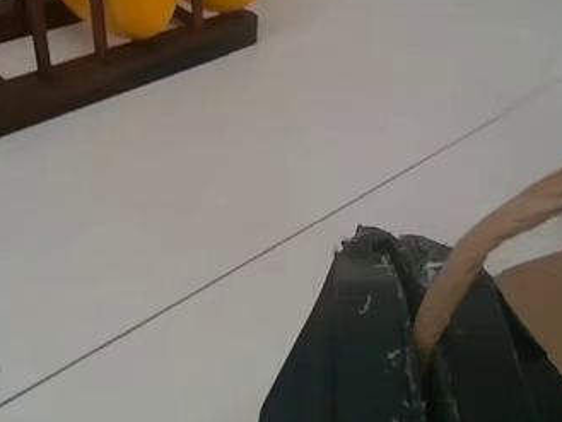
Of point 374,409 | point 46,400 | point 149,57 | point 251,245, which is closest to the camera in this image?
point 374,409

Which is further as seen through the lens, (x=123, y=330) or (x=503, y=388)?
(x=123, y=330)

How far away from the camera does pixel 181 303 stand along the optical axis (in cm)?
29.6

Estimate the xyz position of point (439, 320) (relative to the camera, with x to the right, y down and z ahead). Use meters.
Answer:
(0.016, 0.011, 0.069)

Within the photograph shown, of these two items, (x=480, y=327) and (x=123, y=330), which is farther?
(x=123, y=330)

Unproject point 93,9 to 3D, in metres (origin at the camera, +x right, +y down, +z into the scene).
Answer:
(-0.107, -0.115, 0.394)

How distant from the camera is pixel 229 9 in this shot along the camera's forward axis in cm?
46.1

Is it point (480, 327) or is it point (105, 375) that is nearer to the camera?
point (480, 327)

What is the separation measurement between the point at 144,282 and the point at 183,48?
19.7 centimetres

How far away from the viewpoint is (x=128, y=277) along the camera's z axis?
12.08 inches

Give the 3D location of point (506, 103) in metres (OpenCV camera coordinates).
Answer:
(0.154, -0.073, 0.450)

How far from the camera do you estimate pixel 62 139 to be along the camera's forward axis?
0.387 metres

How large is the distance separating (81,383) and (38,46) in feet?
0.668

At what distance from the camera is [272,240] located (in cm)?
33.1

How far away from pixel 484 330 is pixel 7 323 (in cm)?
25.5

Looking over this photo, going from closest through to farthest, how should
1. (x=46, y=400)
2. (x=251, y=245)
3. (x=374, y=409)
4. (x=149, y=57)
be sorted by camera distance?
(x=374, y=409)
(x=46, y=400)
(x=251, y=245)
(x=149, y=57)

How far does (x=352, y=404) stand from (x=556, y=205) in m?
0.034

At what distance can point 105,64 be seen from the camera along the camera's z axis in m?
0.418

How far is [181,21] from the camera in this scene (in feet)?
1.576

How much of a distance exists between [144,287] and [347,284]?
0.777 feet

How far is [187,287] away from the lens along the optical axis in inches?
11.97

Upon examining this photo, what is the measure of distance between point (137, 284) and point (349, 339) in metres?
0.246

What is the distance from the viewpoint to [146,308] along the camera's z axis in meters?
0.293
